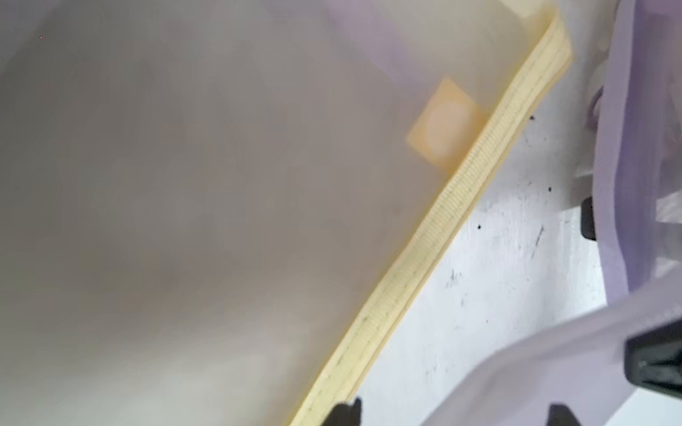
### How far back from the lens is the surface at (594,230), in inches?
about 6.2 inches

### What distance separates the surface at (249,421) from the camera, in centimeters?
about 14.4 centimeters

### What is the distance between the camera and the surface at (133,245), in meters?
about 0.117 meters

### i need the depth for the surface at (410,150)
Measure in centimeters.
about 12.6 centimeters

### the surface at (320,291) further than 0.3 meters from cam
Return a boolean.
false

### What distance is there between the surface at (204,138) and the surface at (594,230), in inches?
about 5.5 inches

